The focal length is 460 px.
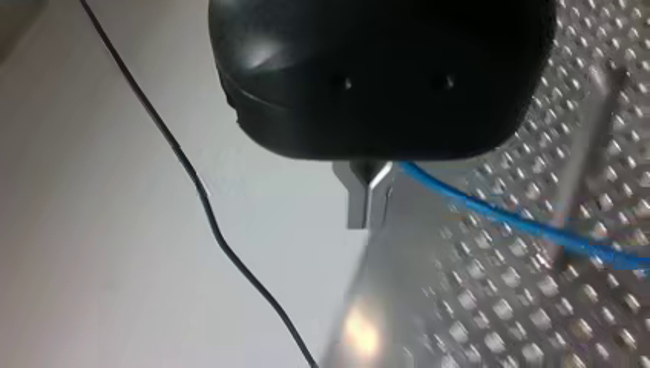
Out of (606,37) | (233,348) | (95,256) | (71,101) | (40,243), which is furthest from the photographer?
(71,101)

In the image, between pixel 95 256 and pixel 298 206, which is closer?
pixel 298 206

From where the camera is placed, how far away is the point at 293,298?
1.024 feet

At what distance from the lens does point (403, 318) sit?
28.2cm

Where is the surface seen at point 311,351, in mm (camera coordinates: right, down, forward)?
(-11, 95, 290)

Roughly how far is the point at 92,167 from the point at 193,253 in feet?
0.554

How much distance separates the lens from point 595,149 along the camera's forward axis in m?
0.171

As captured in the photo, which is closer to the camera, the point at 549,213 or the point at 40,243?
the point at 549,213

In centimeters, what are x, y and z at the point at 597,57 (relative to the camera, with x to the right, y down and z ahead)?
(18.9, -10.0, 33.0)

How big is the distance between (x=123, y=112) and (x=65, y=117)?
0.081 meters

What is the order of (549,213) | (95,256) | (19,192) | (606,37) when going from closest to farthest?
(549,213) < (606,37) < (95,256) < (19,192)

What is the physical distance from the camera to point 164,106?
453 mm

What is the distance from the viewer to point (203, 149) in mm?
409

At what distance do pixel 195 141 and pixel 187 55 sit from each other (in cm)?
11.9

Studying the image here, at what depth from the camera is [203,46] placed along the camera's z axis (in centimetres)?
48.3

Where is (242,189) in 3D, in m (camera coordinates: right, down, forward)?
(-0.070, -0.007, 0.373)

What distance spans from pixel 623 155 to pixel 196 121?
1.108 feet

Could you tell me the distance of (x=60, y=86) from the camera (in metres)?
0.537

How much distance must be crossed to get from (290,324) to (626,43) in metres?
0.305

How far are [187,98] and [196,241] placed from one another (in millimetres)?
157

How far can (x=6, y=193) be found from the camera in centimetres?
47.0

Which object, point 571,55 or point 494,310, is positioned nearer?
point 494,310

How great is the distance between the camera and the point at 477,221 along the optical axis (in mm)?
298
